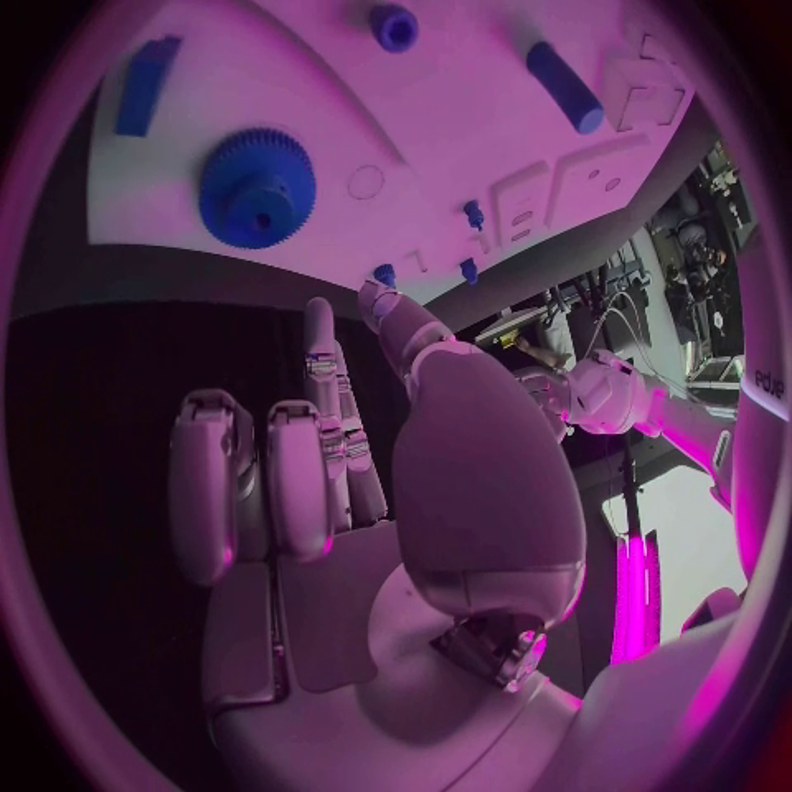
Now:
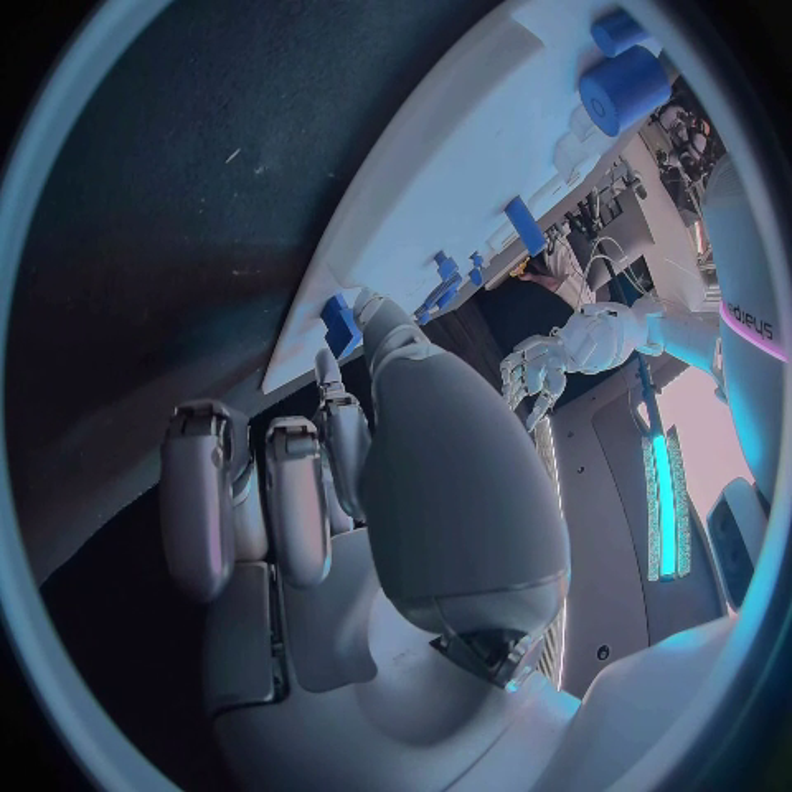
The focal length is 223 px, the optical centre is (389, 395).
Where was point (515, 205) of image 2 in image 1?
[547, 51]
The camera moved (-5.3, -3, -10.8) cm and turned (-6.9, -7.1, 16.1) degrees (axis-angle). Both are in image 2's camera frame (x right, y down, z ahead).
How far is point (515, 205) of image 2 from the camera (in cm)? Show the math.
Match in image 1: (547, 51)
Lens distortion: too large to triangulate
Depth ≈ 12.0 cm
